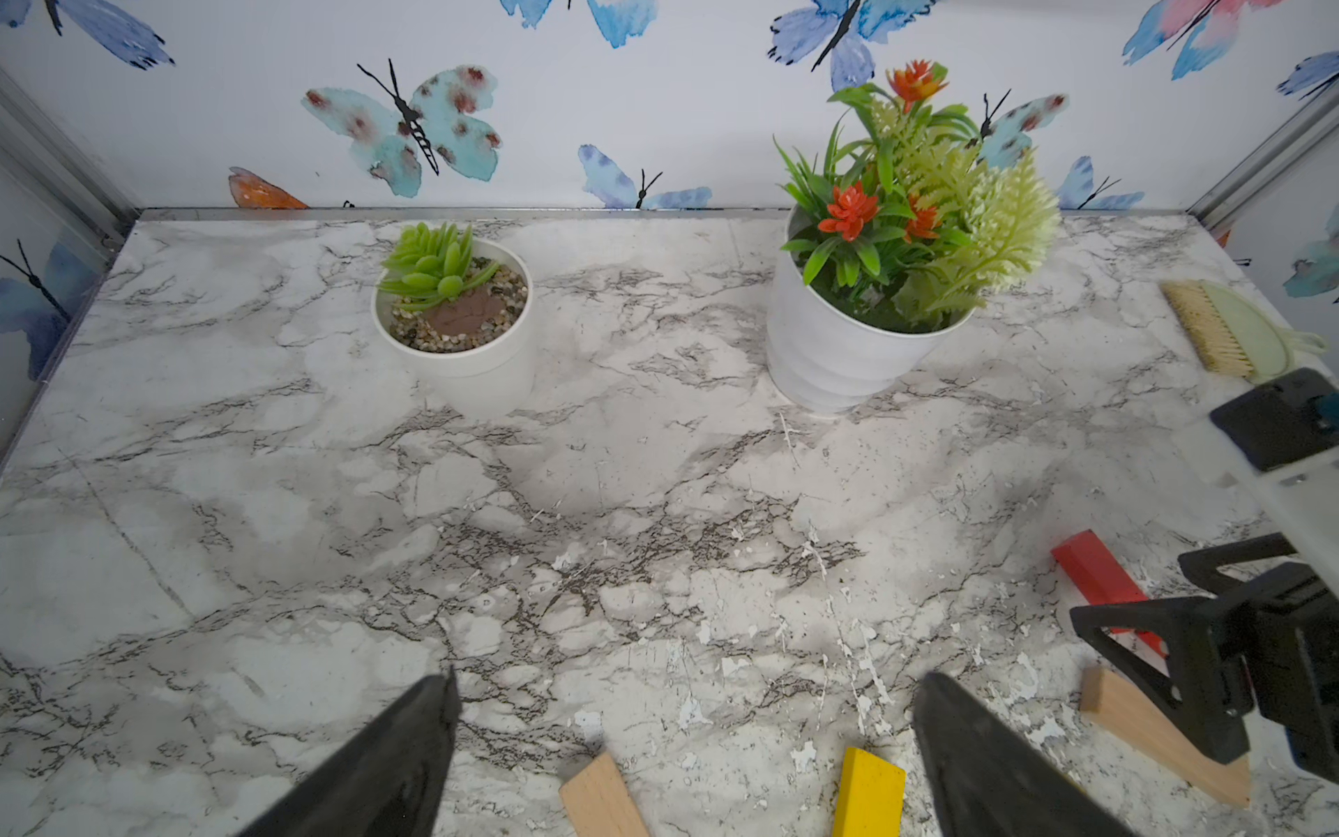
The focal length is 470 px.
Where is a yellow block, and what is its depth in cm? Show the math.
Location: (872, 780)
Opposite edges: (840, 791), (903, 801)
Span in the image = sqrt((903 - 840)^2 + (801 - 791)^2) = 64 px
Actual span ≈ 3.4 cm
Depth = focal length * actual span / span in the image = 470 * 3.4 / 64 = 25.0 cm
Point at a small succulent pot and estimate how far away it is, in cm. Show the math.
Location: (476, 364)
Opposite edges: (407, 364), (535, 306)
Span in the image = sqrt((535 - 407)^2 + (364 - 306)^2) = 141 px
Actual span ≈ 8.0 cm
Depth = focal length * actual span / span in the image = 470 * 8.0 / 141 = 26.7 cm
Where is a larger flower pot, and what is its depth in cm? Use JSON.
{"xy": [834, 361], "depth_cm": 30.8}
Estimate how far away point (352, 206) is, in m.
0.448
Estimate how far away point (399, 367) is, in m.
0.356
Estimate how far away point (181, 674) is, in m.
0.257
